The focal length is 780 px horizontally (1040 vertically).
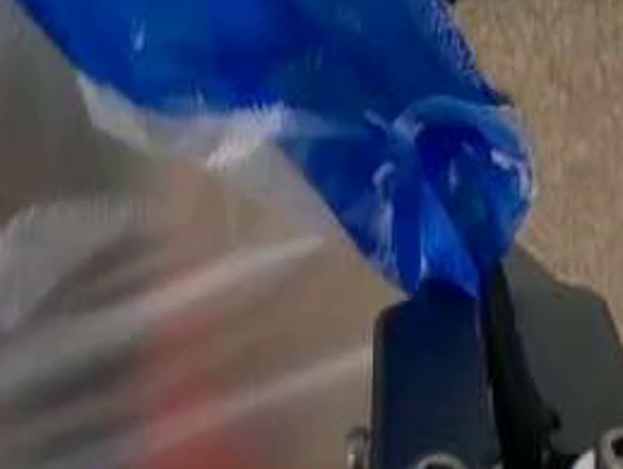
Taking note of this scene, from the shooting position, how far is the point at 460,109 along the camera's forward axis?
0.374 feet

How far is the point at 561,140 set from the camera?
405mm

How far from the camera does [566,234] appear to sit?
0.375 meters

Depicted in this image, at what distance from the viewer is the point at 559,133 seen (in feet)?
1.339
